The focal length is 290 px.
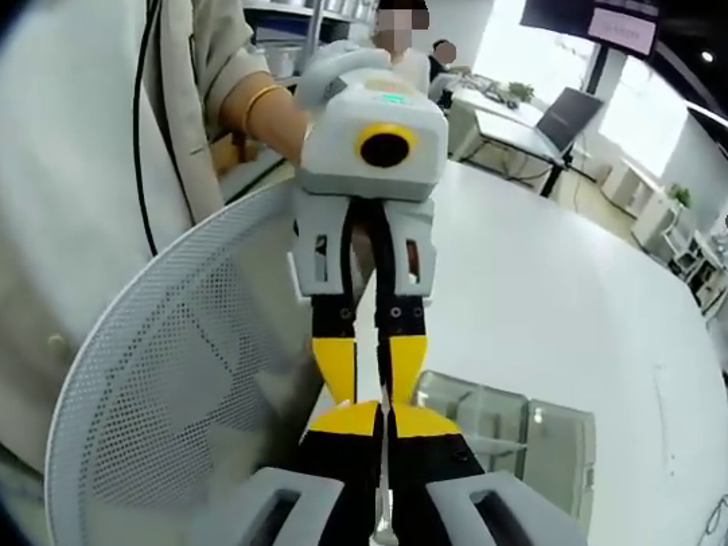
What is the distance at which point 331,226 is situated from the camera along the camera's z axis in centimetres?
15.4

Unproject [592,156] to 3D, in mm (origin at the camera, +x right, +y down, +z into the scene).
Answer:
(3594, -1899, 3162)

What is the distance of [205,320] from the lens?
0.194 metres

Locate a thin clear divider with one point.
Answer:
[382, 519]

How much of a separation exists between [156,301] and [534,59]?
4931 millimetres

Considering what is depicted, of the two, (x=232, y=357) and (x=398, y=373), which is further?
(x=232, y=357)

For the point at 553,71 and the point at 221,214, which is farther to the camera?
the point at 553,71

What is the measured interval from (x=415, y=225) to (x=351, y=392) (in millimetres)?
99

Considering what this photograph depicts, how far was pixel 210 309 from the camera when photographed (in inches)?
7.81

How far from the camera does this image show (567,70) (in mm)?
2614

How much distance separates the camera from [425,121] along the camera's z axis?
0.363 feet

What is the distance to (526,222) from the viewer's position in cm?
54.4

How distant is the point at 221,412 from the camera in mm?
201

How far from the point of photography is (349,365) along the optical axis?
13.5 centimetres

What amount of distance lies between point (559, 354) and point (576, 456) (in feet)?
0.518

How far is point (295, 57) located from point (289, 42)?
157 millimetres

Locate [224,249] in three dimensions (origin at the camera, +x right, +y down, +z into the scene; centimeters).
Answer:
(-11.0, -1.8, 20.3)

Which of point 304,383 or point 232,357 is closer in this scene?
point 232,357
